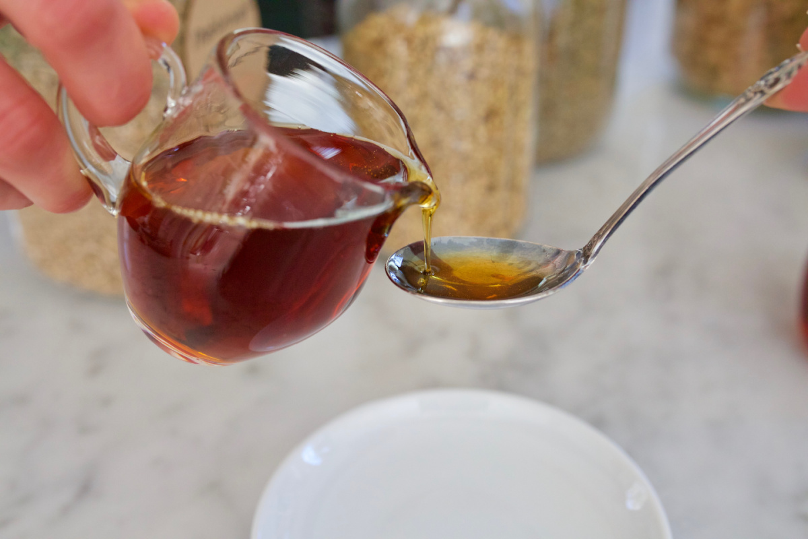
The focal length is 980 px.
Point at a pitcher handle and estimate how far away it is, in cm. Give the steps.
Pixel: (97, 145)
Endpoints: (85, 176), (170, 48)
Span in pixels = sqrt((170 - 85)**2 + (176 - 48)**2) = 154 px
True span ~ 4.4 cm
Distance from the camera = focal length * true span / span in pixels = 980 * 4.4 / 154 = 28.0 cm
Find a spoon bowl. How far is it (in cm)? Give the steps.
Pixel: (490, 262)
Endpoints: (387, 271), (582, 270)
Span in pixels = sqrt((582 - 387)**2 + (271 - 270)**2) = 195 px
True span ~ 6.0 cm
Distance from the camera = focal length * true span / span in pixels = 980 * 6.0 / 195 = 30.2 cm
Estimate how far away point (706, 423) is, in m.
0.36
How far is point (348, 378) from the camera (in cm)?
38.4
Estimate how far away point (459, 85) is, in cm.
39.5
